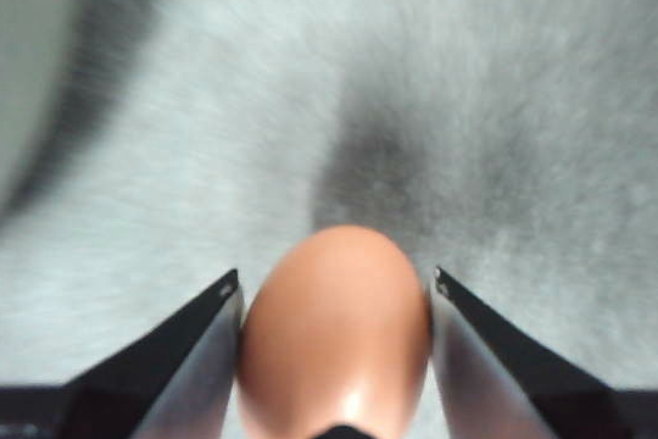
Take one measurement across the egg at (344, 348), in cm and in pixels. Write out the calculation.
Physical span ≈ 3.9 cm
Endpoints: (240, 348), (429, 348)
Span in pixels = 429 - 240 = 189 px
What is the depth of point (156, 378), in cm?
8.2
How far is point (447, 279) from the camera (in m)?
0.123
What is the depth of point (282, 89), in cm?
16.4
